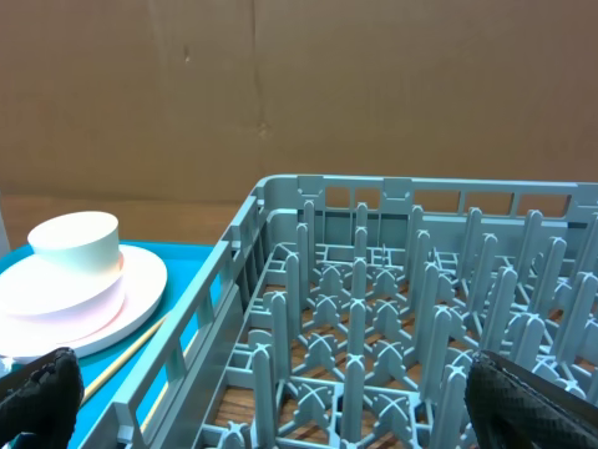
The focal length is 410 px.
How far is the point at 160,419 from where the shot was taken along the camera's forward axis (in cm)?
22.1

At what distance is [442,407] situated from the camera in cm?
22.9

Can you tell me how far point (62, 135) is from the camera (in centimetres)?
65.1

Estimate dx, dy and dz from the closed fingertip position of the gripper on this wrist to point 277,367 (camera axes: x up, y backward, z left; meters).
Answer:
(-0.072, -0.206, 0.010)

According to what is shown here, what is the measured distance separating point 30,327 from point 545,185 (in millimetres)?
485

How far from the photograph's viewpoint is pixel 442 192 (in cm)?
49.0

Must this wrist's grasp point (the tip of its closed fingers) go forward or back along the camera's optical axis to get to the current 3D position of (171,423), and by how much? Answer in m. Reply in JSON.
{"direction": "forward", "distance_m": 0.132}

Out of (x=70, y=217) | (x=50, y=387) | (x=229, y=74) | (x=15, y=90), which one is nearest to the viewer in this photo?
(x=50, y=387)

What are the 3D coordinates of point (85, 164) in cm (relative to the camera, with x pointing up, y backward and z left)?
(10.4, -66.7, 36.7)

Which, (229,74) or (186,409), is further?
(229,74)

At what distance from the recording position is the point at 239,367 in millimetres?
330

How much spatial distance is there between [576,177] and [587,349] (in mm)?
306

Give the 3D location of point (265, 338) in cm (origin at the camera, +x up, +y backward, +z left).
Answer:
(-10.0, -35.3, 2.9)

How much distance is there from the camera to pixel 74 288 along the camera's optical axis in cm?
34.6

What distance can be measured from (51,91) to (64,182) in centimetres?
15.9

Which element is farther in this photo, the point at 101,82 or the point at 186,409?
the point at 101,82

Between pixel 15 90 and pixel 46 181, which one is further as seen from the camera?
pixel 46 181

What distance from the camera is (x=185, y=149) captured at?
0.62 m

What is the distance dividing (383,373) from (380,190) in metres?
0.20

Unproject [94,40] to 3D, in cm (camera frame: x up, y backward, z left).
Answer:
(27.1, -57.2, 30.2)

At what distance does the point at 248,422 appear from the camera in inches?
11.41

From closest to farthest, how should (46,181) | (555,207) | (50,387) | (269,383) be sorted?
(50,387)
(269,383)
(555,207)
(46,181)

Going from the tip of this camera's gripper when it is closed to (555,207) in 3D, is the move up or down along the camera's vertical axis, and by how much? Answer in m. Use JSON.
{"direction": "up", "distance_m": 0.053}

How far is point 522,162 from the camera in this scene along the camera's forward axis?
548 mm

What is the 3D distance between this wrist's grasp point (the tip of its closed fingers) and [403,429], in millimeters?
210

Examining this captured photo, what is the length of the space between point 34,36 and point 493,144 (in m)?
0.68

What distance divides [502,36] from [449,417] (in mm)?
449
